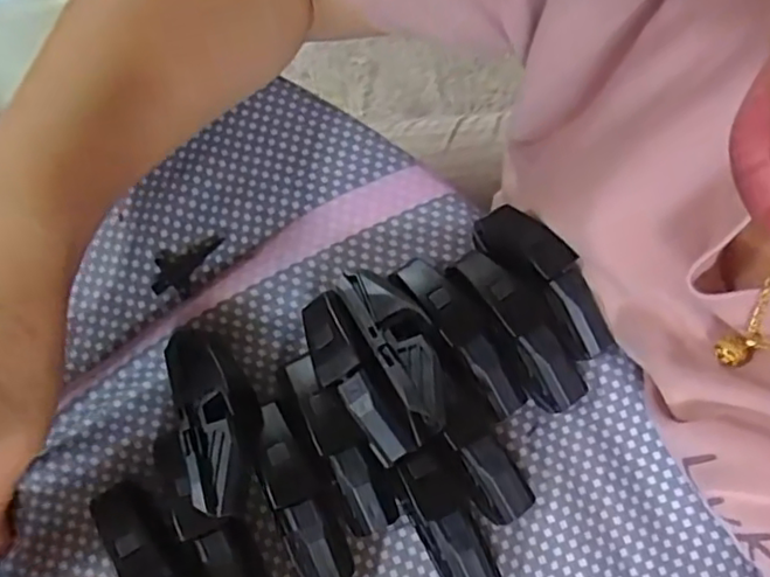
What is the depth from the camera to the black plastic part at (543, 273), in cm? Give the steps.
Edges: (488, 213), (613, 347)
Real size parallel to the image plane ≈ 7.4 cm
Size in pixels = √((613 − 488)² + (347 − 213)²) = 183 px
Focal length ≈ 690 px
Depth = focal length × real size / size in pixels = 690 × 7.4 / 183 = 27.9 cm
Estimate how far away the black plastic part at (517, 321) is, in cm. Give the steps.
Edges: (469, 252), (573, 405)
Real size parallel to the image plane ≈ 7.4 cm
Size in pixels = √((573 − 469)² + (405 − 252)²) = 185 px
Depth = focal length × real size / size in pixels = 690 × 7.4 / 185 = 27.6 cm
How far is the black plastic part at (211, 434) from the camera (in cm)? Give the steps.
Edges: (204, 330), (229, 517)
Real size parallel to the image plane ≈ 7.1 cm
Size in pixels = √((229 − 204)² + (517 − 330)²) = 189 px
Depth = focal length × real size / size in pixels = 690 × 7.1 / 189 = 25.9 cm
